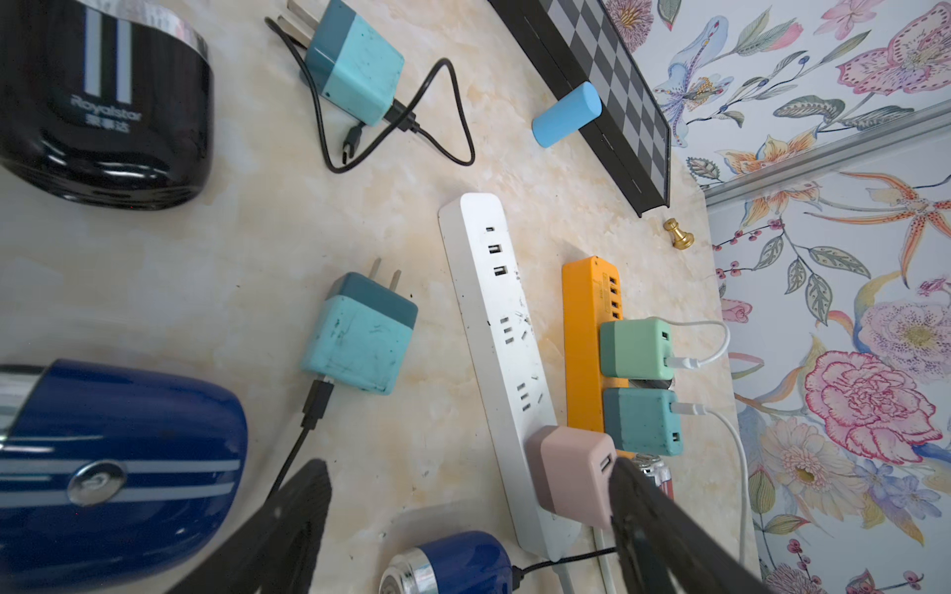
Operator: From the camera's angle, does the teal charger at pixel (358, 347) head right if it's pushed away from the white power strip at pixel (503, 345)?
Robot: No.
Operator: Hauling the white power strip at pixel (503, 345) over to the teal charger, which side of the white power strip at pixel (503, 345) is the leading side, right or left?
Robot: Left.
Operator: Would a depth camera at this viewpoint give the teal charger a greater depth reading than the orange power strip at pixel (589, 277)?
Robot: No.
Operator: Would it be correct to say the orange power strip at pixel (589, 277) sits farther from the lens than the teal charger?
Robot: Yes.
